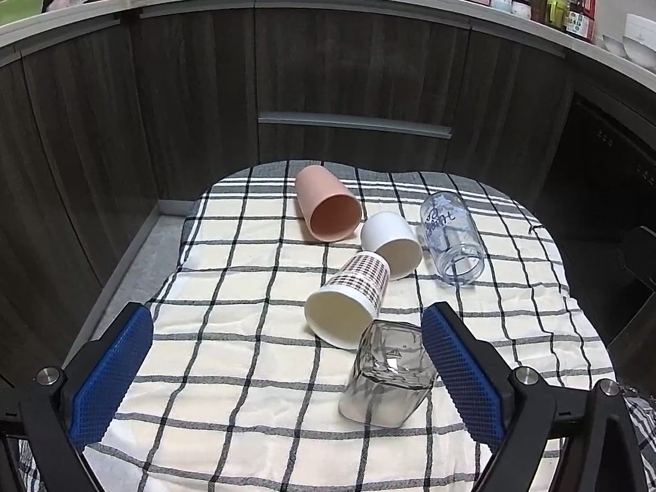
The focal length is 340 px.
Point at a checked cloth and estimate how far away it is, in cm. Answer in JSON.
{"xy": [228, 447], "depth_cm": 23.1}
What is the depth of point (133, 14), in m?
0.793
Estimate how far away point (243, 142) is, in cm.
102.7
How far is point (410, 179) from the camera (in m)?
0.578
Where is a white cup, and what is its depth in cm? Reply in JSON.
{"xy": [387, 236], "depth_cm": 36.5}
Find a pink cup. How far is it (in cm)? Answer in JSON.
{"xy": [332, 211], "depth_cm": 45.8}
